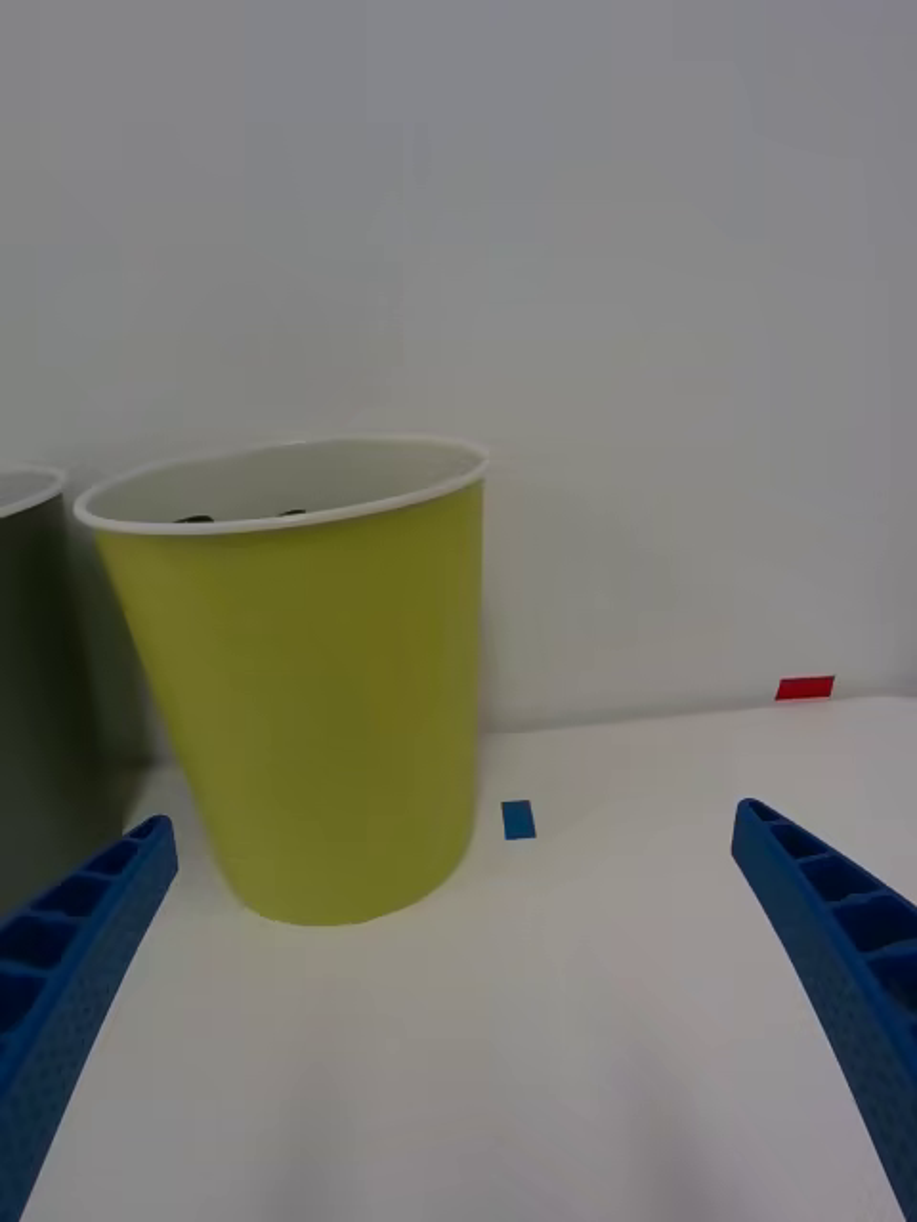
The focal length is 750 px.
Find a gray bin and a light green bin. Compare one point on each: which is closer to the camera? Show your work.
Gray bin: pixel (33, 667), depth ~ 38.3 cm
Light green bin: pixel (316, 688), depth ~ 33.4 cm
Compare the depths: 33.4 < 38.3
Closer: light green bin
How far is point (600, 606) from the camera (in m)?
0.540
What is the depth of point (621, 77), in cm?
41.1
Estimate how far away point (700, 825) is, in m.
0.454
